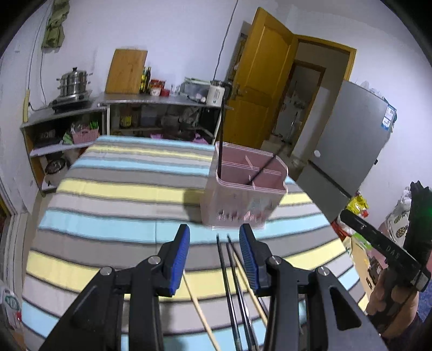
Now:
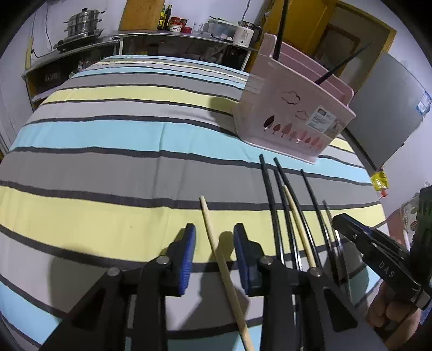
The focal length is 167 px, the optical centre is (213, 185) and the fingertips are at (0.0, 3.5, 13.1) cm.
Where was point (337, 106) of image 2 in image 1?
[267, 194]
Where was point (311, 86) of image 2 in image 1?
[243, 190]
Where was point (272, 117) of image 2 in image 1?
[221, 211]
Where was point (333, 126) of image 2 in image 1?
[269, 204]
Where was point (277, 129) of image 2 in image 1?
[227, 216]
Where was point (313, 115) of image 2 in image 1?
[250, 203]
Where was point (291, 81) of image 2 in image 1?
[228, 190]
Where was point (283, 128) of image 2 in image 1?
[231, 215]
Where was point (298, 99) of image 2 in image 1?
[237, 196]
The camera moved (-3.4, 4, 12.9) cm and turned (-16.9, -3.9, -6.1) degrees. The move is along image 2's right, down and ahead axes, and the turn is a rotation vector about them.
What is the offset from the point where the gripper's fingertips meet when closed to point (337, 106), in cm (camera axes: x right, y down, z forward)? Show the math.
Same point in image 1: (267, 194)
Lens distortion: too large to triangulate
Depth by eye: about 14.4 cm
Right of the camera: about 15.3 cm
Down from the camera: about -9.7 cm
From the fingertips = (right, down, depth) - fingertips = (15.3, -9.7, 14.4) - (0.0, 3.5, 13.1) = (15.3, -13.2, 1.3) cm
Between the fingers? no
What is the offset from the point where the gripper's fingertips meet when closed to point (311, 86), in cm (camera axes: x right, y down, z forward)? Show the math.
Same point in image 1: (243, 190)
Lens distortion: too large to triangulate
Depth by eye: about 13.2 cm
Right of the camera: about 10.5 cm
Down from the camera: about -10.6 cm
From the fingertips = (right, down, depth) - fingertips = (10.5, -10.6, 13.2) - (0.0, 3.5, 13.1) = (10.5, -14.1, 0.1) cm
Between the fingers? no
